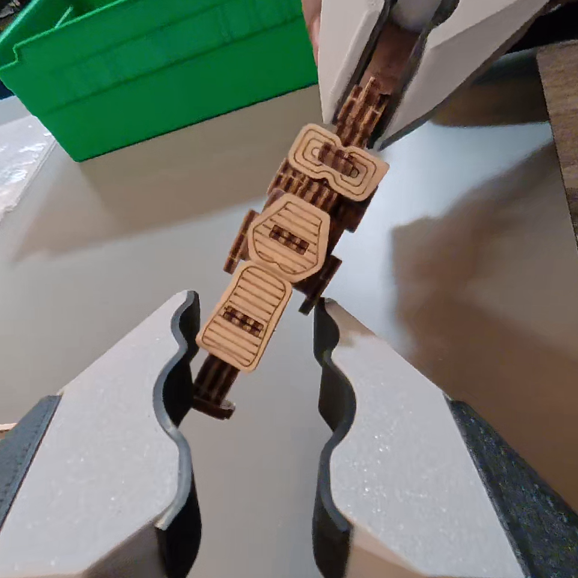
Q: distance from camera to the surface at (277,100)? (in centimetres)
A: About 41.7 cm.
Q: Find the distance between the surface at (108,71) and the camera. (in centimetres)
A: About 39.6 cm.
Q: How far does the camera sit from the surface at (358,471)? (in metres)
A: About 0.076 m.
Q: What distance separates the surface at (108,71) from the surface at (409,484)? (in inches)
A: About 16.2 in.
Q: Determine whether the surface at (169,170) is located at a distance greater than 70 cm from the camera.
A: No.
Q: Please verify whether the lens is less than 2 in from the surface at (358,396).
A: No.
